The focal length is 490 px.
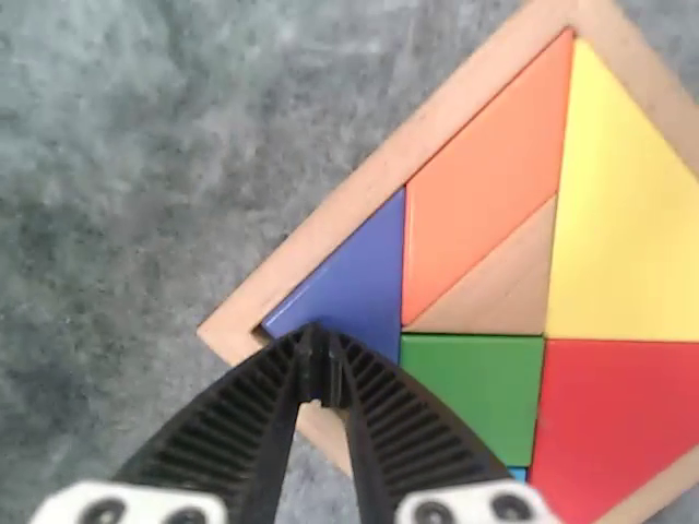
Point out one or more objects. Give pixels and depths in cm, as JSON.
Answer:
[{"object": "large yellow triangle", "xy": [623, 218], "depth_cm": 11.8}, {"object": "green square", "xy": [472, 388], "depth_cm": 12.7}, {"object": "blue triangle", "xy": [350, 289], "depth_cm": 12.4}, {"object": "square wooden tray", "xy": [328, 235], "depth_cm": 12.4}, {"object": "wood-coloured triangle", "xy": [502, 289], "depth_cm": 12.1}, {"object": "red triangle", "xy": [617, 426], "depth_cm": 12.7}]

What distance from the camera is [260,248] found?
0.128 m

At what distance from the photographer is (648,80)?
11.4cm

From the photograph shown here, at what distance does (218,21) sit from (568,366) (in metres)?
0.119

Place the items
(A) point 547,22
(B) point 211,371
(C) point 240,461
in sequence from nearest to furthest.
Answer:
(C) point 240,461, (A) point 547,22, (B) point 211,371

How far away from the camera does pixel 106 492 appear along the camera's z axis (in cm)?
7.3

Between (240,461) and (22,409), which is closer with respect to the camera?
(240,461)

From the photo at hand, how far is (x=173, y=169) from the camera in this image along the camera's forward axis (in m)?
0.124

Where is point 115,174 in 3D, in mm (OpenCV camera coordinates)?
(-57, -20, 124)

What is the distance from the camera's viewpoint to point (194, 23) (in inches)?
4.57

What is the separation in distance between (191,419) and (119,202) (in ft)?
0.205

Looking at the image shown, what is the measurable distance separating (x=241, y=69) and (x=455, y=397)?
0.097m

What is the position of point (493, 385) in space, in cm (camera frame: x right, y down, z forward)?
(3.8, 3.3, 12.7)

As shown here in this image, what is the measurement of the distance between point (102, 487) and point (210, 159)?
7.6cm

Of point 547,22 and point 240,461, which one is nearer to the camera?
point 240,461

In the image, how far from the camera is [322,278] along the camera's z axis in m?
0.124

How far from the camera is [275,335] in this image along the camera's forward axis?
12.9 cm

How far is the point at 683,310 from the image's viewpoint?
12.1 cm
